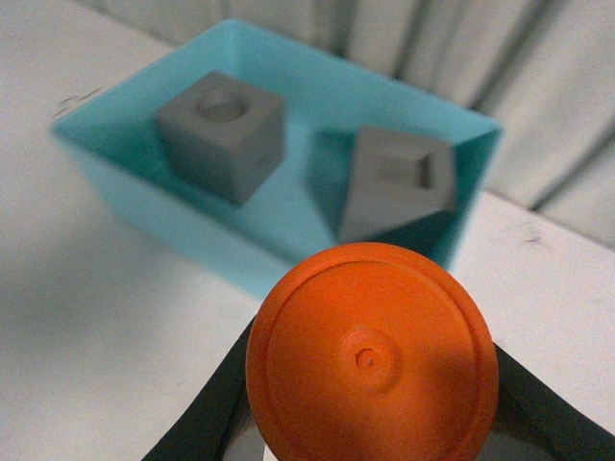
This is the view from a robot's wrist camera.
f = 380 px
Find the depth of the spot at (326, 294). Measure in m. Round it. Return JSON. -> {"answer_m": 0.08}
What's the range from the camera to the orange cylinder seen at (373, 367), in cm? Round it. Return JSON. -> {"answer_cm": 7}
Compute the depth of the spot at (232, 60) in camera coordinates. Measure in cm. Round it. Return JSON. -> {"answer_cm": 45}
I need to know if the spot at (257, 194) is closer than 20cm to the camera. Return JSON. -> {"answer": false}
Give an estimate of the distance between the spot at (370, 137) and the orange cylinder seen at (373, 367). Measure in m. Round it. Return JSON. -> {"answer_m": 0.31}
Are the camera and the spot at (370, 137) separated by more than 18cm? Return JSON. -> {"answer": true}
